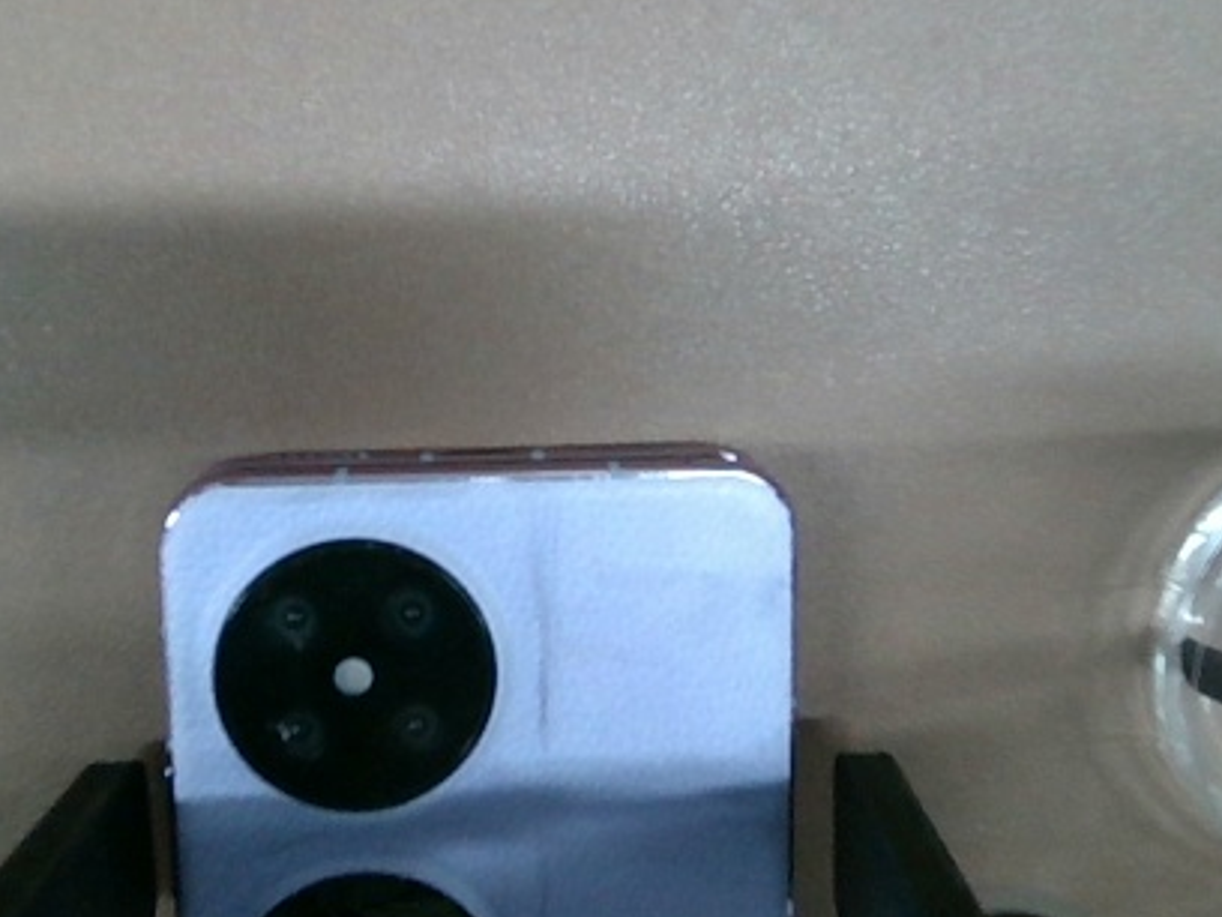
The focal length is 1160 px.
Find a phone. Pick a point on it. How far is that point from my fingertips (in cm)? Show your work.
Where the fingertips would meet: pixel (494, 777), depth ≈ 16.4 cm
Phone: pixel (486, 687), depth ≈ 13.4 cm
Forward = object depth − fingertip depth = 13.4 − 16.4 = -3.0 cm
Right of the fingertips ≈ 0.1 cm
Down from the fingertips ≈ -2.1 cm
Straight-line distance = √(forward² + right² + down²) = √((-3.0)² + 0.1² + (-2.1)²) = 3.7 cm
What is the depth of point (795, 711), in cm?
13.9
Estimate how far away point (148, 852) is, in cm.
14.6
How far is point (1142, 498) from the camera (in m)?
0.15
